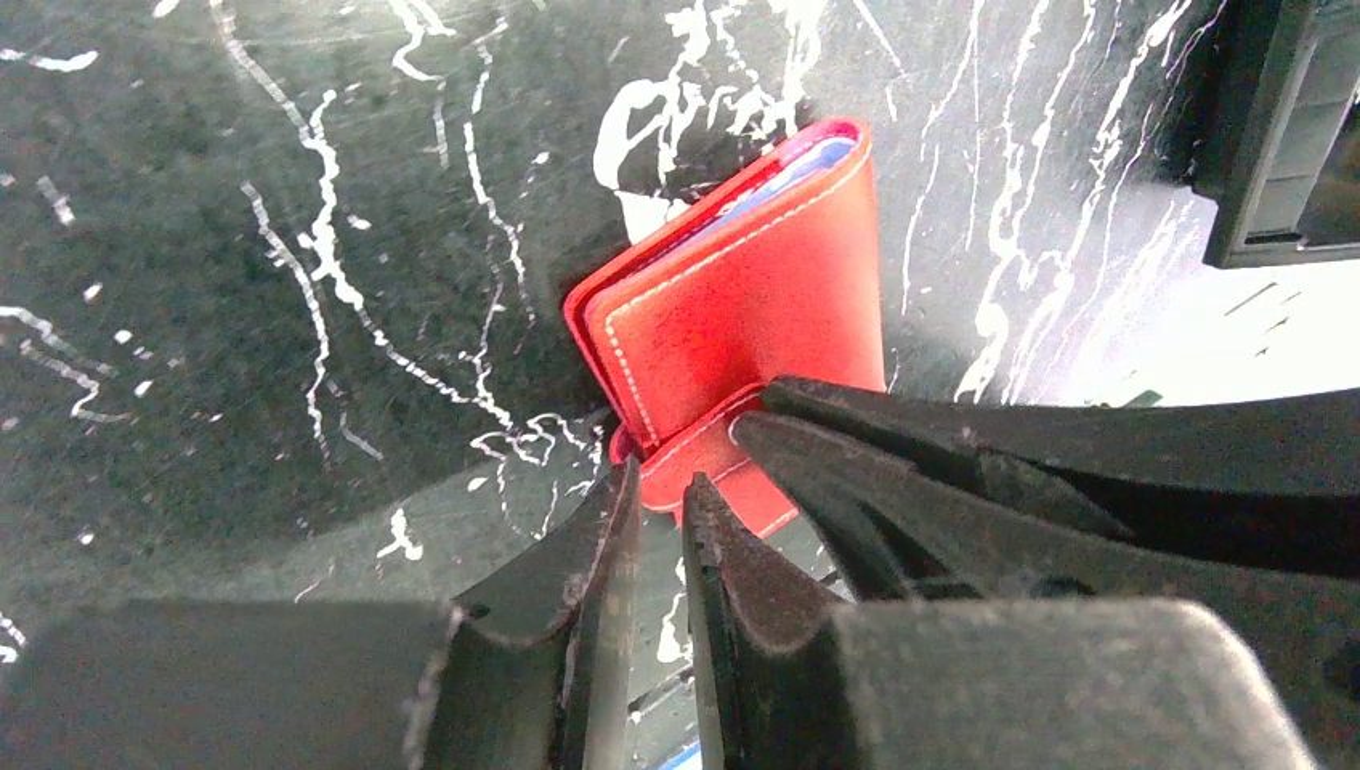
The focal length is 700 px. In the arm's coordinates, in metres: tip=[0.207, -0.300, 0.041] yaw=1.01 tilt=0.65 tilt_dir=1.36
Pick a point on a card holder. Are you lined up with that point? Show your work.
Card holder: pixel (733, 303)
Going straight down, the gripper lands at: (596, 413)
Offset right in the image ≈ 0.025 m
Offset up in the image ≈ 0.030 m
Image right, in the arm's axes = (cos(yaw), sin(yaw)) = (cos(1.01), sin(1.01)) = (0.532, 0.847)
Image up, in the arm's axes = (-sin(yaw), cos(yaw)) = (-0.847, 0.532)
Move = offset right × image right + offset up × image up = 0.025 × (0.532, 0.847) + 0.030 × (-0.847, 0.532) = (-0.012, 0.037) m
Goal = tip + move = (0.207, -0.300) + (-0.012, 0.037) = (0.195, -0.263) m
Length of the move = √((-0.012)² + 0.037²) = 0.039 m
Lined up (within 0.02 m)? 0.039 ≥ 0.02, so no
